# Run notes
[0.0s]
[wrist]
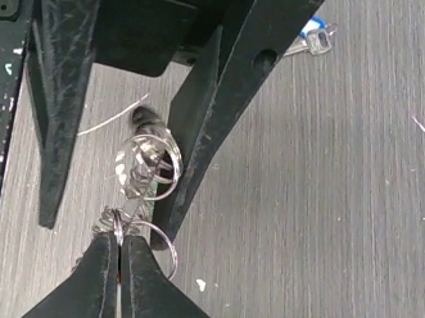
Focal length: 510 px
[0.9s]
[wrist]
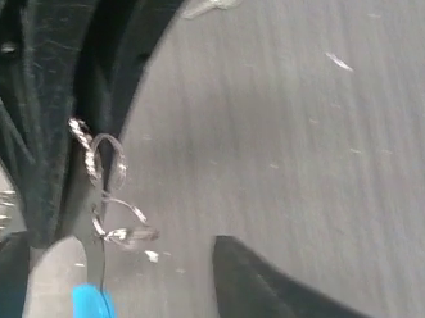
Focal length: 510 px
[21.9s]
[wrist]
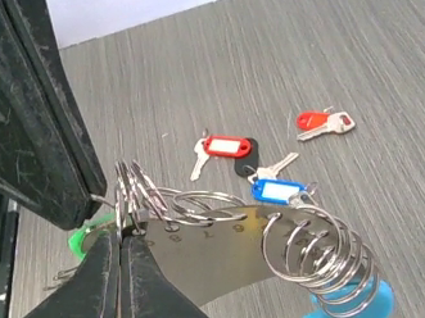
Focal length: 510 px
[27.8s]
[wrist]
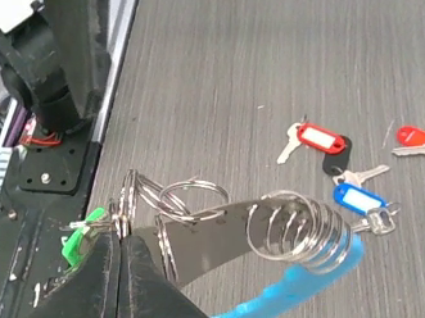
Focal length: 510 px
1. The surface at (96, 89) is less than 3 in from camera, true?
Nope
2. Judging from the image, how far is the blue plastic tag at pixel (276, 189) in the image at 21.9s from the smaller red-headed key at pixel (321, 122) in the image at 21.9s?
About 3.5 in
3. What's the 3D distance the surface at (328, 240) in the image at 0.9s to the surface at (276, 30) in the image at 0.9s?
About 7.7 in
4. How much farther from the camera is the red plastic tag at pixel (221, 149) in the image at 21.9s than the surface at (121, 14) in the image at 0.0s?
12.6 in
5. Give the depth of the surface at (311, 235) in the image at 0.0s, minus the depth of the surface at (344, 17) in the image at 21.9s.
-6.4 in
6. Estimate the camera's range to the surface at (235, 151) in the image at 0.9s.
About 17.9 in
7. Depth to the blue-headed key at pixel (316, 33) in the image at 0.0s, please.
About 19.8 in
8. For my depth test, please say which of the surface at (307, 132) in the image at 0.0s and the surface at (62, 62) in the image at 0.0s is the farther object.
The surface at (307, 132) in the image at 0.0s
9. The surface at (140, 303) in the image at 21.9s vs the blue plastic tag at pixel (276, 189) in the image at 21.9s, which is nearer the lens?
The surface at (140, 303) in the image at 21.9s
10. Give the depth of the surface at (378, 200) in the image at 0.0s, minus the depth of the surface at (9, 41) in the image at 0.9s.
11.2 in
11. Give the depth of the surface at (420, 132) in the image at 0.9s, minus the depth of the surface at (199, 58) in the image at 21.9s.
-6.0 in
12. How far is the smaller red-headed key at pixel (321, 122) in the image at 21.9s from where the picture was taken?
About 20.1 in
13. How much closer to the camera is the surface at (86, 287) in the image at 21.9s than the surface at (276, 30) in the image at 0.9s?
15.3 in
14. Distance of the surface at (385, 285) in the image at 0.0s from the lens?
About 17.3 in
